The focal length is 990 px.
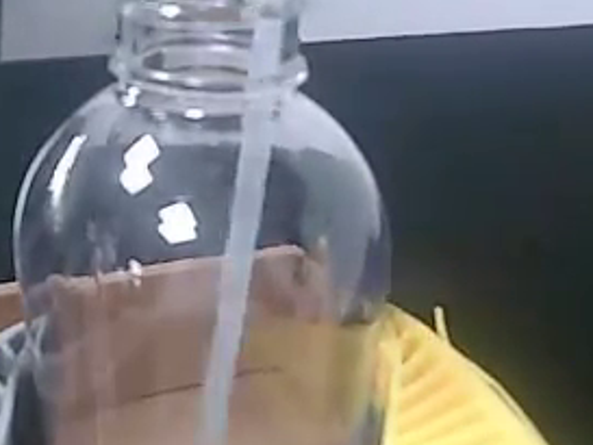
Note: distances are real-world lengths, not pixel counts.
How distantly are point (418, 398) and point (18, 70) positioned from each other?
40.9 centimetres

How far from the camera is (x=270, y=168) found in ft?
0.317

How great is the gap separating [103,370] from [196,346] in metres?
0.010

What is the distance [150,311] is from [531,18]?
87.6 centimetres

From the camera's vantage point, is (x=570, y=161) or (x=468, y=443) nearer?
(x=468, y=443)

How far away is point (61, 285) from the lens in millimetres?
103

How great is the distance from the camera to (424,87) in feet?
1.750

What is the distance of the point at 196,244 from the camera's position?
97 mm

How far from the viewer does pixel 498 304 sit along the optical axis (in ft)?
1.266

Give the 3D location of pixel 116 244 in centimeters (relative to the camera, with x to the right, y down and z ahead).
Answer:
(-1.8, 0.2, 9.9)

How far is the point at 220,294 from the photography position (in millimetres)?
98

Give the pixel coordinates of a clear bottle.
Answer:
(185, 187)

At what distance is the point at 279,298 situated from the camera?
0.324 ft

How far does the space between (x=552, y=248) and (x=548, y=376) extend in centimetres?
8.2

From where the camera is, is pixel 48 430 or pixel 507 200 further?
pixel 507 200

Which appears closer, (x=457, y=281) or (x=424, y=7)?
(x=457, y=281)

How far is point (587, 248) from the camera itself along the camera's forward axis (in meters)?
0.429

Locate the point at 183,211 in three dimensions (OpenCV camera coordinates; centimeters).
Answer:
(-1.1, -0.1, 9.7)
